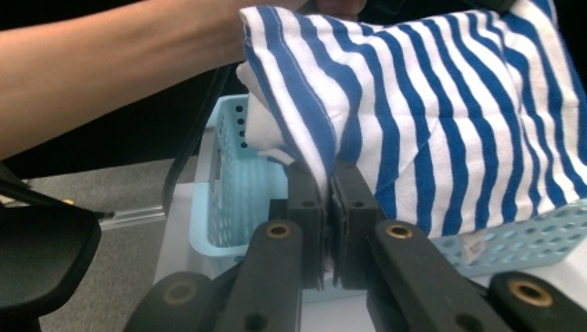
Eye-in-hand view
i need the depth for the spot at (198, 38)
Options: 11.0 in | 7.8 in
7.8 in
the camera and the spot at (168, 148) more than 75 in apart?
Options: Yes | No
No
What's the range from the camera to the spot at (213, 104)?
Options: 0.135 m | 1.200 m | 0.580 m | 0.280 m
0.280 m
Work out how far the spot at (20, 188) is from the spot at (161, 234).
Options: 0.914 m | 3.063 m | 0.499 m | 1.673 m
0.499 m
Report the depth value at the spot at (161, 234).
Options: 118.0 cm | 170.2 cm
118.0 cm
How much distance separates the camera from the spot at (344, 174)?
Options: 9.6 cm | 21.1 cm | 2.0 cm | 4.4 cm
9.6 cm
